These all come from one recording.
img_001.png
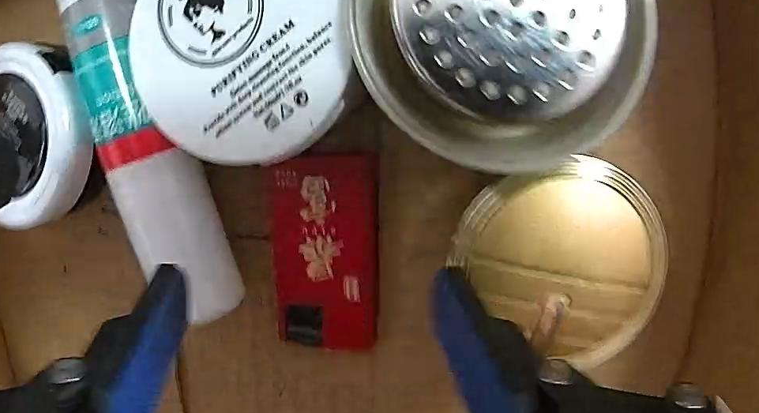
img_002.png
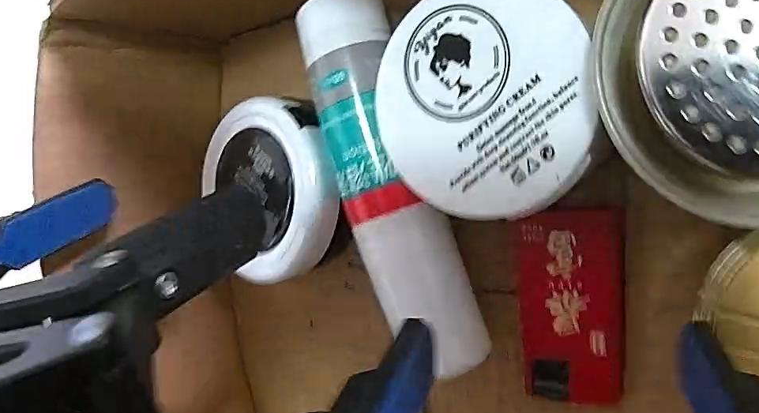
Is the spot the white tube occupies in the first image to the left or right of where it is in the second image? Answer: left
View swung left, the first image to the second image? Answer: yes
